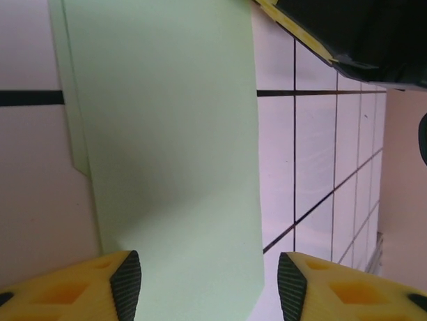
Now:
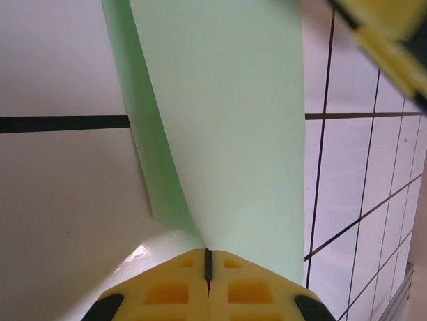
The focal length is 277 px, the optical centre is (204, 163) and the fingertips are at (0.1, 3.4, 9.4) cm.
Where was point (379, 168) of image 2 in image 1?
[346, 143]
